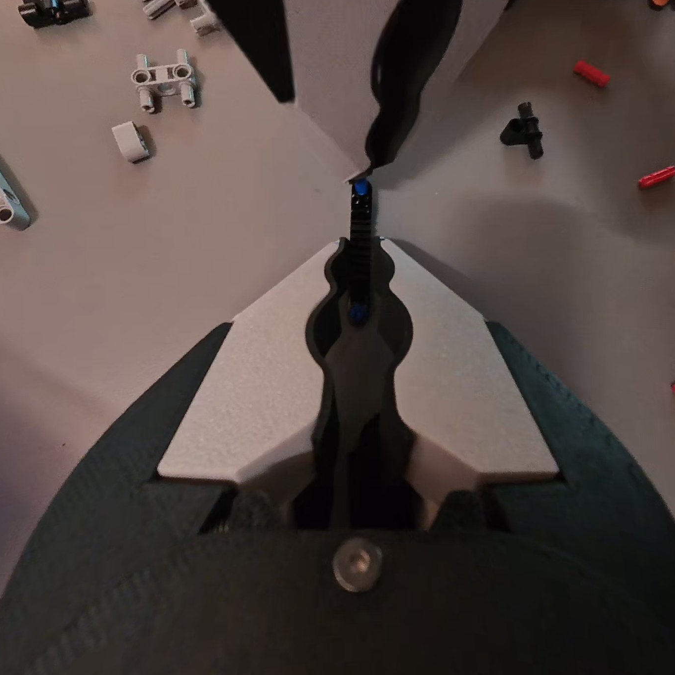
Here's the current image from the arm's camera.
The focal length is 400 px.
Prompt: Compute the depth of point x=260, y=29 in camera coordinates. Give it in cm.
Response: 5.9 cm.

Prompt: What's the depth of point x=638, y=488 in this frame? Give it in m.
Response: 0.062 m.

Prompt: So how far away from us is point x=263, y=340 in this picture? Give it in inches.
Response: 3.6 in.

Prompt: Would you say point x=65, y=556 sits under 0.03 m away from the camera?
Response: Nope.

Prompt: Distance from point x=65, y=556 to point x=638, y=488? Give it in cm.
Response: 8.3 cm.

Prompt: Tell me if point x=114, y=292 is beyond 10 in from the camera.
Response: Nope.

